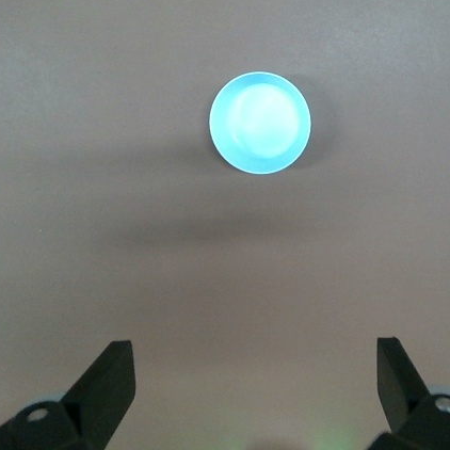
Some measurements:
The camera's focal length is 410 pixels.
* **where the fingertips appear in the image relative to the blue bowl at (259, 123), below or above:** below
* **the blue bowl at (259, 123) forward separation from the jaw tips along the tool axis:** 38 cm
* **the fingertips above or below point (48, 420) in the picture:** above
